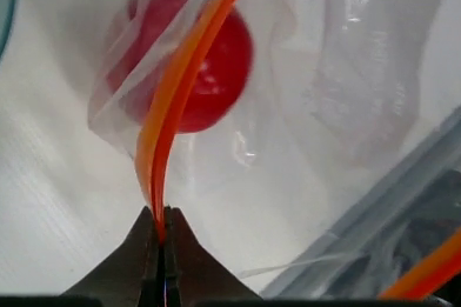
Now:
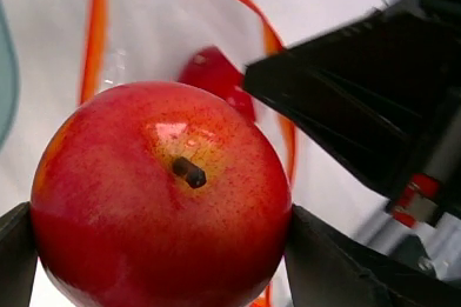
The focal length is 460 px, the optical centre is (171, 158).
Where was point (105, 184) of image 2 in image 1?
moved
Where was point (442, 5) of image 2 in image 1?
moved
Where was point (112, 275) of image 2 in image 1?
moved
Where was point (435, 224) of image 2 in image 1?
moved
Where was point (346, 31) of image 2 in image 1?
moved
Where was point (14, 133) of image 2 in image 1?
[11, 37]
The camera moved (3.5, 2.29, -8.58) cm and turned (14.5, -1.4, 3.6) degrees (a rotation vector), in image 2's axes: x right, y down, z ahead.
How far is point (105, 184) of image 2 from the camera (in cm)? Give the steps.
In image 1: it moved, so can't triangulate
Depth ≈ 11.4 cm
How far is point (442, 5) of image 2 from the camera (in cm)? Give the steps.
In image 1: it moved, so can't triangulate
Depth ≈ 13.0 cm
